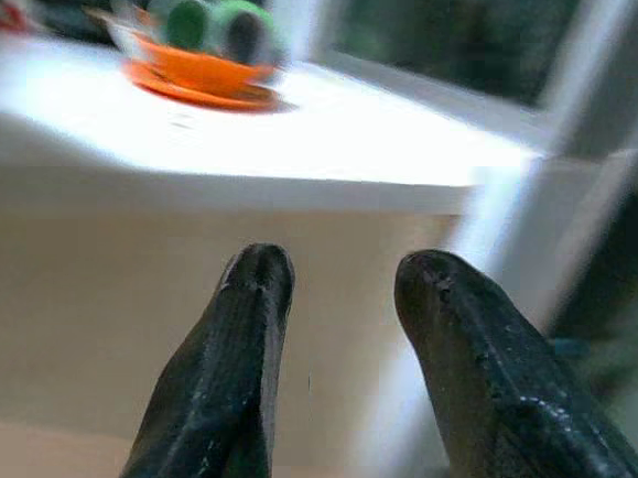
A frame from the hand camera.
Input: The point at x=518, y=225 vs the point at x=281, y=330, which is nearer the lens?
a: the point at x=281, y=330 b: the point at x=518, y=225
Output: a
Input: Report the depth value at the point at x=255, y=345.
a: 12 centimetres b: 3 centimetres c: 2 centimetres d: 6 centimetres
Output: d
Input: Measure how far the point at x=518, y=225 and the point at x=281, y=330 are from each other.
a: 65 centimetres b: 44 centimetres
Output: b
Input: What's the spatial distance between the point at x=454, y=296 and the point at x=258, y=318?
a: 2 centimetres b: 3 centimetres
Output: b
Input: Of the point at x=454, y=296 and the point at x=489, y=220, which sits deeper in the scene?
a: the point at x=454, y=296 b: the point at x=489, y=220
Output: b
Input: i need the depth for the point at x=258, y=318
a: 21 centimetres b: 12 centimetres c: 4 centimetres d: 7 centimetres
Output: d
Input: Depth estimate for the point at x=501, y=324, please.
a: 7 centimetres b: 2 centimetres c: 3 centimetres d: 1 centimetre
Output: a
